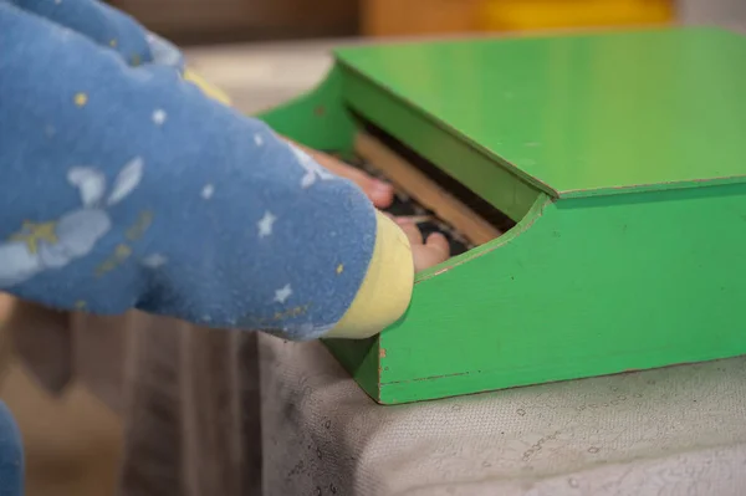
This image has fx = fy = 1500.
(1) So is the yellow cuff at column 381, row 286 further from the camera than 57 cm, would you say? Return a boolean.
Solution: True
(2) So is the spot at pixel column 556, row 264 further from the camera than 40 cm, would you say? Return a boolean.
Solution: True
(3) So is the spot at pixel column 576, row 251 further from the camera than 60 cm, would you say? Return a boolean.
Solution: True
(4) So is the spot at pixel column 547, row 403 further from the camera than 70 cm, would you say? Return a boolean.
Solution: True
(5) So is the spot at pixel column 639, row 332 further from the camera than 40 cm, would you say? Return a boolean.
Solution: True
